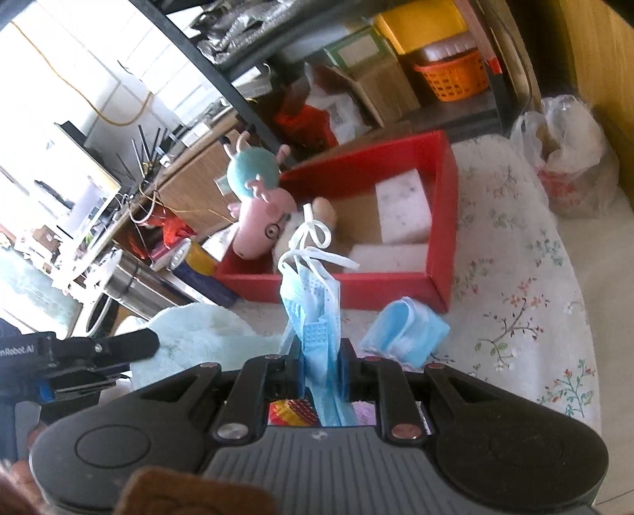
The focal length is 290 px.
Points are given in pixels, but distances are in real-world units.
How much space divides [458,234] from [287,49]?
87.6cm

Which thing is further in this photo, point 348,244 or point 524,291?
point 348,244

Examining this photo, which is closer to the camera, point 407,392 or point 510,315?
point 407,392

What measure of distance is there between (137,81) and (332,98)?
0.847 meters

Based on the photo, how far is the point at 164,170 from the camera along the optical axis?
2.640 feet

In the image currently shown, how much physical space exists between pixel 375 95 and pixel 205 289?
1.941 feet

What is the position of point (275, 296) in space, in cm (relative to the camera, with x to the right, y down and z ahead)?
(-5.2, 2.6, 35.1)

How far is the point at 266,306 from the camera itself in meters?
0.383

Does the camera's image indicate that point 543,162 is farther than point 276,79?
No

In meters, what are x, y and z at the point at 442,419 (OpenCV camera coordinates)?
(0.031, 0.036, 0.064)

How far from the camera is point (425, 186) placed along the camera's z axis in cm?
32.6

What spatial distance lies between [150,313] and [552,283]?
0.452m

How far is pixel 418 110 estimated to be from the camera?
0.654 m

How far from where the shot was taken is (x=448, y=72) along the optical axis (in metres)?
0.531

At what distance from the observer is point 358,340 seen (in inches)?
11.11

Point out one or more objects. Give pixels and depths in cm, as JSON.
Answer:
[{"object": "light blue mask", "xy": [317, 317], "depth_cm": 12.4}, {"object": "basket", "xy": [452, 75], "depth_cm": 53.7}, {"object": "white floral tablecloth", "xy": [515, 317], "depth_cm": 20.4}]

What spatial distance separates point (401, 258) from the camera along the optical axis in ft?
0.903

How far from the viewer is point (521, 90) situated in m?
0.444
